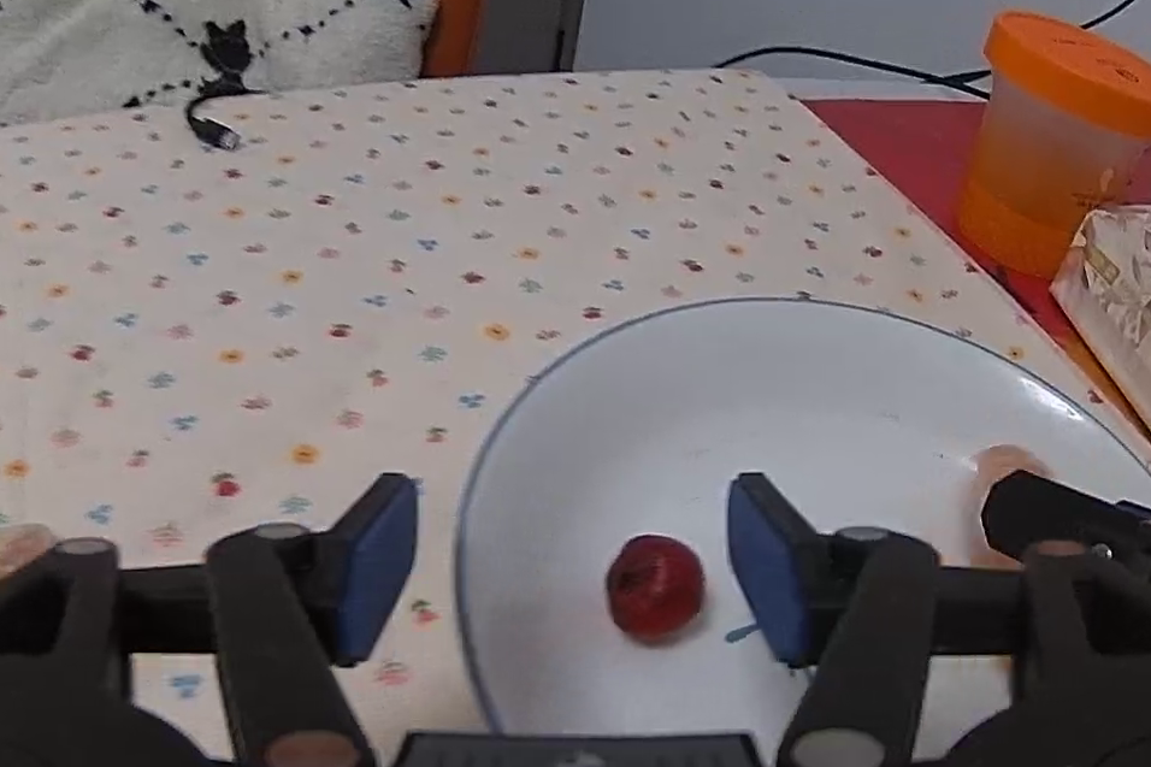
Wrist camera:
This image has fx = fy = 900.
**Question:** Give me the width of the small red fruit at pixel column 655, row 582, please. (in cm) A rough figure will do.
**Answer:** 2 cm.

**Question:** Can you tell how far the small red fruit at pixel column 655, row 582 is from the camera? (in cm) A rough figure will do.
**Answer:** 20 cm.

